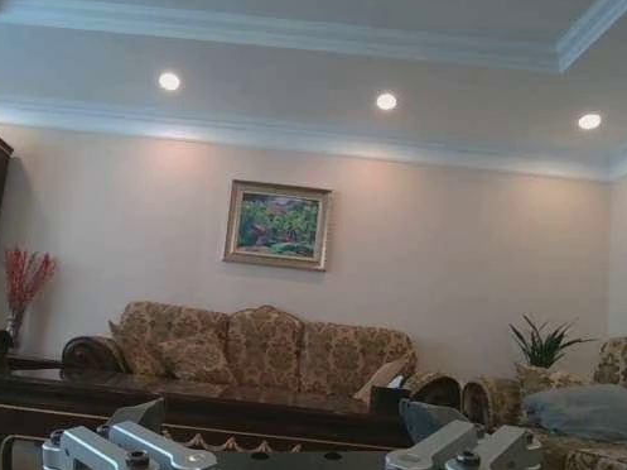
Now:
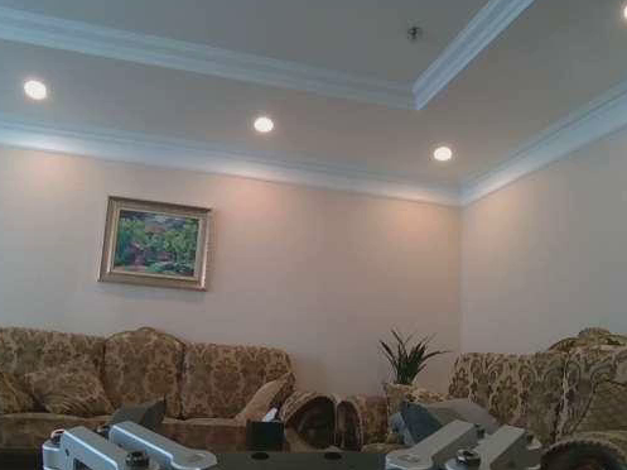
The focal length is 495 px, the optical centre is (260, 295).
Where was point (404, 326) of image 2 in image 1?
[538, 313]
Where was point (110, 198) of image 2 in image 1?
[234, 182]
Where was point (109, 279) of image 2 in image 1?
[232, 259]
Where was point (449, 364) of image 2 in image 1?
[595, 350]
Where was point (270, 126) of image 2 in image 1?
[393, 103]
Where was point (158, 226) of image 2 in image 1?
[279, 208]
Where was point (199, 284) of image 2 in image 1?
[319, 265]
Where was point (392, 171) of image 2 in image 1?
[528, 145]
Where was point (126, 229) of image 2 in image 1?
[249, 211]
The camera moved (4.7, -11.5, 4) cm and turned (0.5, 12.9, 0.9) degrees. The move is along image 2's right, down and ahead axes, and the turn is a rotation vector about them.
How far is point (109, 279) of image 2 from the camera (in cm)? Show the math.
Same point in image 1: (232, 259)
Lens distortion: small
Corrected for the turn = (232, 259) rotated by (-0.5, -12.9, -0.9) degrees = (116, 263)
Disparity in y = 263 - 279 = -16 px
Pixels from centre = 263 - 295 = -32 px
Depth = (focal length · move down - pixels from centre · move ahead) / disparity = (495 · (-11.5) - (-32) · 4) / (-16) = (-5692.5 - (-128)) / (-16) = -5564.5 / (-16) = 347.8 cm
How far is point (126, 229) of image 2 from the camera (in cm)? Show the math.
Same point in image 1: (249, 211)
Lens distortion: small
Corrected for the turn = (249, 211) rotated by (-0.5, -12.9, -0.9) degrees = (134, 214)
Disparity in y = 214 - 229 = -15 px
Pixels from centre = 214 - 295 = -81 px
Depth = (focal length · move down - pixels from centre · move ahead) / disparity = (495 · (-11.5) - (-81) · 4) / (-15) = (-5692.5 - (-324)) / (-15) = -5368.5 / (-15) = 357.9 cm
